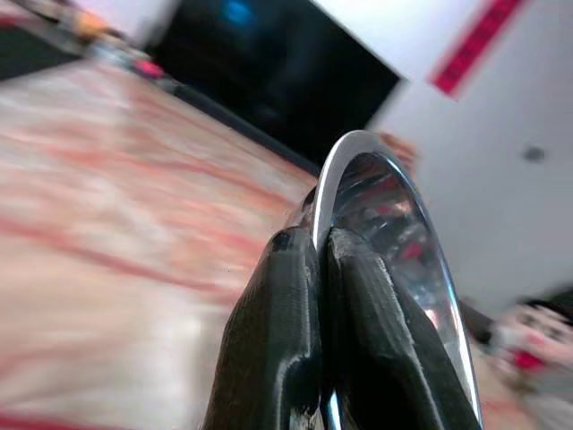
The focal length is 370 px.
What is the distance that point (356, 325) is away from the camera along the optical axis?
0.203 feet

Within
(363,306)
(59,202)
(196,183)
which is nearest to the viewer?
(363,306)

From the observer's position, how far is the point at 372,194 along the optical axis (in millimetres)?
181

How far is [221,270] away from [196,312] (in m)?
0.07

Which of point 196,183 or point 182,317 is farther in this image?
point 196,183

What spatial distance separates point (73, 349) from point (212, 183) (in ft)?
1.15

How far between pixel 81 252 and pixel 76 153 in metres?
0.15

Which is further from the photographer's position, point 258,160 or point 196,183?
point 258,160

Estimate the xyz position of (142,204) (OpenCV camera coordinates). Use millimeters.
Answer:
(-150, -10, 371)

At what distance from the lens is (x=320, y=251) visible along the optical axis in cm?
8.8

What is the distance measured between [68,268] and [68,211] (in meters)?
0.07

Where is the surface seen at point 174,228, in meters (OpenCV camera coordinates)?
(-0.118, 0.014, 0.372)

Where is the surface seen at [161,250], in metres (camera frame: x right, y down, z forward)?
(-0.116, 0.032, 0.331)

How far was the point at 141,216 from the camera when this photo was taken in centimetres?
35.5

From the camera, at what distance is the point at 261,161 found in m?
0.81

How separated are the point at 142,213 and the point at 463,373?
302mm

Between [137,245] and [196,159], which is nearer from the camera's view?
[137,245]

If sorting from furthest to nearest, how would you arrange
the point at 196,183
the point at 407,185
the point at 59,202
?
the point at 196,183 > the point at 59,202 > the point at 407,185

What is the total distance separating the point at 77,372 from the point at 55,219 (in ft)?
0.44

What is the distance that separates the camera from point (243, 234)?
46.1 cm

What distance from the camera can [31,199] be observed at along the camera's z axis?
282 mm

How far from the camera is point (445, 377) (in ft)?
0.19

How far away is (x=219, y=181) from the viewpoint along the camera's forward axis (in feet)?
1.83
